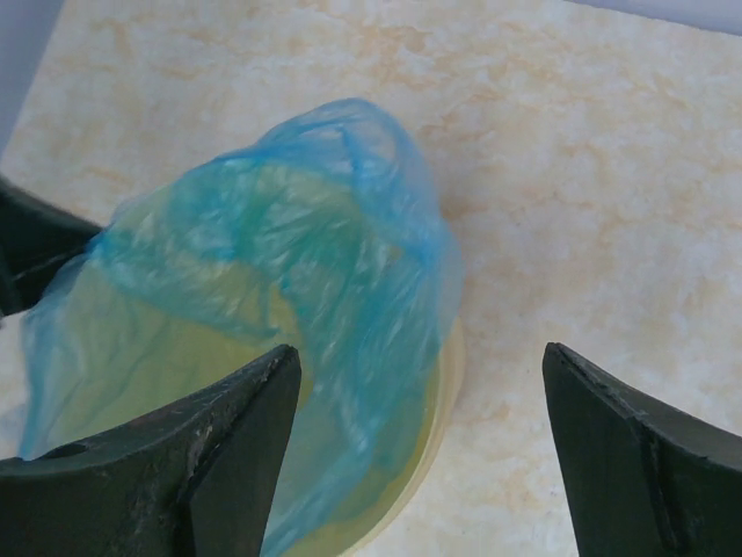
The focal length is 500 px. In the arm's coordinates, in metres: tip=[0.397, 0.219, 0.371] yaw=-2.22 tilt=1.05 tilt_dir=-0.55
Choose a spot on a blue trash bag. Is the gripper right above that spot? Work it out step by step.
Blue trash bag: at (291, 248)
Going straight down, the gripper lands at: (482, 363)
Error right in the picture ≈ -0.096 m
Error up in the picture ≈ 0.062 m
Picture right, in the arm's axes = (cos(yaw), sin(yaw)) = (cos(-2.22), sin(-2.22)) = (-0.605, -0.797)
Picture up, in the arm's axes = (-sin(yaw), cos(yaw)) = (0.797, -0.605)
Move = error right · picture right + error up · picture up = -0.096 · (-0.605, -0.797) + 0.062 · (0.797, -0.605) = (0.107, 0.039) m
New position = tip + move = (0.397, 0.219) + (0.107, 0.039) = (0.504, 0.258) m
Distance to move = √(0.107² + 0.039²) = 0.114 m
Lined up (within 0.02 m)? 0.114 ≥ 0.02, so no
